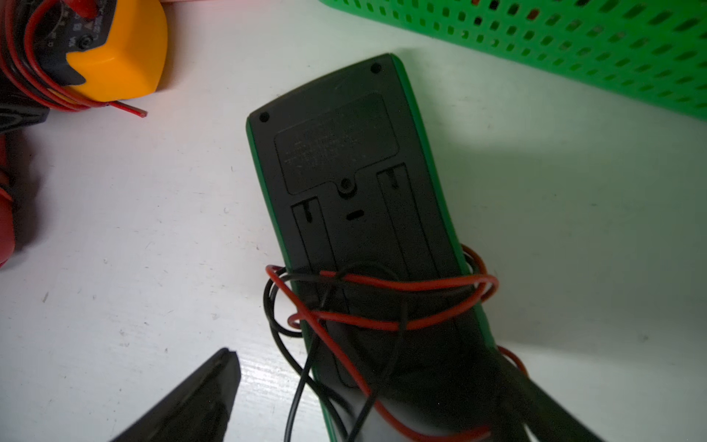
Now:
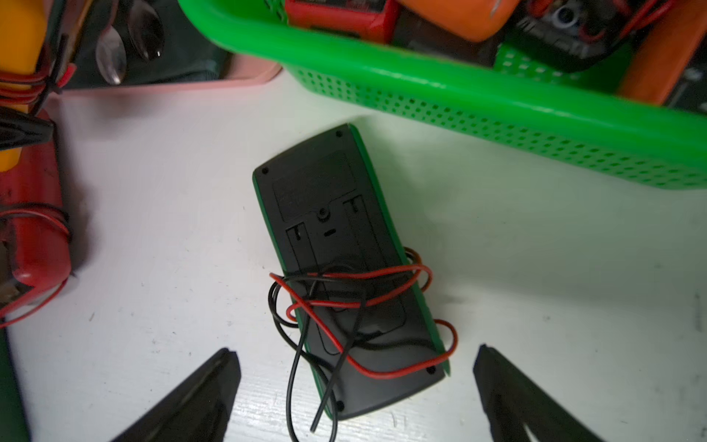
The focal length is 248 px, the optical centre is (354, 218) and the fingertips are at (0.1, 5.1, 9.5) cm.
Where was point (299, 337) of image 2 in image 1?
[305, 359]
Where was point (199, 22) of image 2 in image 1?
out of view
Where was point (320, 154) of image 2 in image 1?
[346, 97]
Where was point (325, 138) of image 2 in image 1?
[355, 74]
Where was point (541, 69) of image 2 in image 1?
out of view
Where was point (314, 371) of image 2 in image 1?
[324, 407]
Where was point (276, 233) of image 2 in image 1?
[277, 209]
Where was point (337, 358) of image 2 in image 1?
[359, 402]
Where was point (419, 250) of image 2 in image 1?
[477, 248]
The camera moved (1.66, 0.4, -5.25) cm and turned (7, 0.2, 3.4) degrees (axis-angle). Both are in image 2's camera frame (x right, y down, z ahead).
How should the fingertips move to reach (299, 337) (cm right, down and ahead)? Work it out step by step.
Match in image 1: (305, 359)
Lens distortion: small
With the camera's turn undone = (305, 359) rotated by (-7, -0.2, -3.4) degrees = (310, 405)
Shift in y = 405 - 337 = 68 px
Pixels from centre = 405 - 218 = 187 px
Depth = (focal length · move down - pixels from centre · move ahead) / shift = (248 · 0.4 - 187 · (-5.25)) / 68 = (99.2 - (-981.75)) / 68 = 1080.95 / 68 = 15.9 cm
Right of the camera ≈ -3.5 cm
Down from the camera ≈ 7.1 cm
Offset = (right, down, depth) - fingertips = (-3.5, 7.1, 15.9) - (0.1, 5.1, 9.5) = (-3.6, 2.0, 6.4) cm
Would closing now pinch that exact spot? no
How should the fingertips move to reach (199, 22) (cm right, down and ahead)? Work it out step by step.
Match in image 1: out of view, so can't triangulate
Estimated depth ≈ 13.1 cm
Right of the camera ≈ -8.3 cm
Down from the camera ≈ -9.7 cm
Offset = (right, down, depth) - fingertips = (-8.3, -9.7, 13.1) - (0.1, 5.1, 9.5) = (-8.4, -14.8, 3.6) cm
Would closing now pinch that exact spot? no
